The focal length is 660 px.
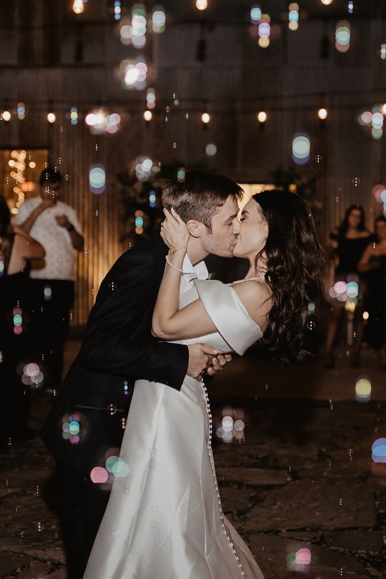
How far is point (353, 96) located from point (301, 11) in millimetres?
1649

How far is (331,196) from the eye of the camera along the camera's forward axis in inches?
428

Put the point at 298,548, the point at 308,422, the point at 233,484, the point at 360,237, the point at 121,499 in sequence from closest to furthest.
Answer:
the point at 121,499 < the point at 298,548 < the point at 233,484 < the point at 308,422 < the point at 360,237

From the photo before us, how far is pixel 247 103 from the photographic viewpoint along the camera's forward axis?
36.5 feet

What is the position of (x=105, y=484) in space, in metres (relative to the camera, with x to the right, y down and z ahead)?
(-0.25, 0.55, 1.87)

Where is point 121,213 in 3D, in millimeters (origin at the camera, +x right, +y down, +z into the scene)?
(-1195, -1269, 10977)

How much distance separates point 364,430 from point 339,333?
548 centimetres

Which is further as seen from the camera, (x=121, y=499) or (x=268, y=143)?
(x=268, y=143)

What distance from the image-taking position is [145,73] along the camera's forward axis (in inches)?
444

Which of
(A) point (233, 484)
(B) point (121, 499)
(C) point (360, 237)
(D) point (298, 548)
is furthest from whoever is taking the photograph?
(C) point (360, 237)

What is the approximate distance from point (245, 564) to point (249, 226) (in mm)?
1033

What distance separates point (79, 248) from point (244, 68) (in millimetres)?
6751

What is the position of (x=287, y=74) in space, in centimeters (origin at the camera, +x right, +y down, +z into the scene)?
(160, -362, 1109)

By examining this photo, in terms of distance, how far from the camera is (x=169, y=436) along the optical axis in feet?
6.11

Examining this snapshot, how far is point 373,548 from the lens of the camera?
2.79m

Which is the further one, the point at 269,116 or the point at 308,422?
the point at 269,116

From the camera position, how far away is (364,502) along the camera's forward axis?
331 cm

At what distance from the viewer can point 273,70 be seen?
11.1m

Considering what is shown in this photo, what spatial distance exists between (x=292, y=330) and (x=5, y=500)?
2015 mm

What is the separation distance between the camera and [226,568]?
1.88m

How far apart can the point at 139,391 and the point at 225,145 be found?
31.5 feet

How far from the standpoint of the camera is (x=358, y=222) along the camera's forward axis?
276 inches
